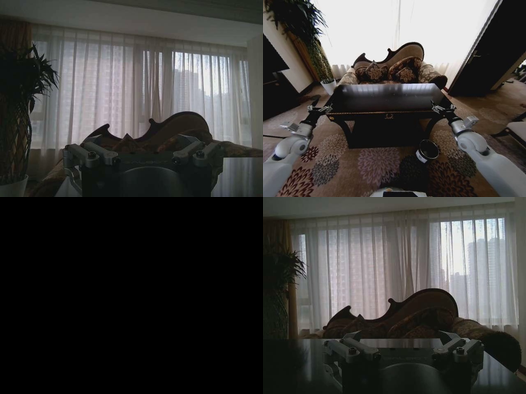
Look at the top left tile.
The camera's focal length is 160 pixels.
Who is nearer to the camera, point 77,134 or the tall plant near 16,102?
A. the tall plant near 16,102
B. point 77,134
A
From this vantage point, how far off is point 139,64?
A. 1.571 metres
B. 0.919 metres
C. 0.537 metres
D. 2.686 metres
D
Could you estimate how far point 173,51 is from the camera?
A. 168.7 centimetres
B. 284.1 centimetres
B
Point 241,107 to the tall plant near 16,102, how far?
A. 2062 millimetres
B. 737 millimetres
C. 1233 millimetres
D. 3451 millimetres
D
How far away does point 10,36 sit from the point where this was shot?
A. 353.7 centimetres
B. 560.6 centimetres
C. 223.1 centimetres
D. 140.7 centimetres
C
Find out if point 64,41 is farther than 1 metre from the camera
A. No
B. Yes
B
